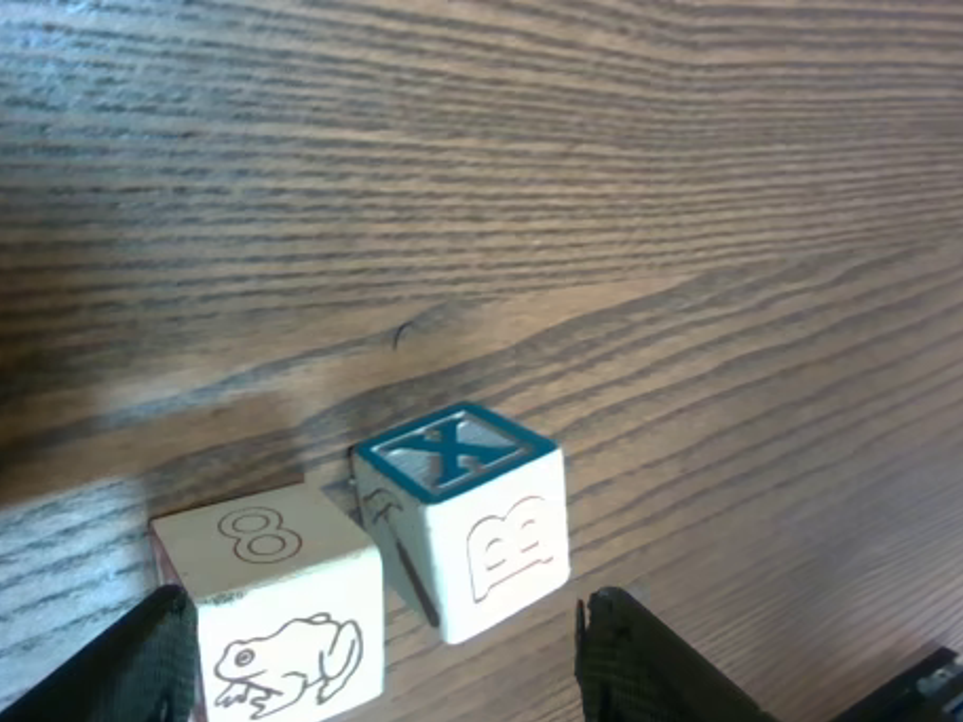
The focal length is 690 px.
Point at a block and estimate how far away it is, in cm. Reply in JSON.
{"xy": [461, 495], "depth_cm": 11.6}
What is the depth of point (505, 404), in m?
0.154
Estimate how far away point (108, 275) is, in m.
0.106
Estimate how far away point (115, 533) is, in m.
0.118
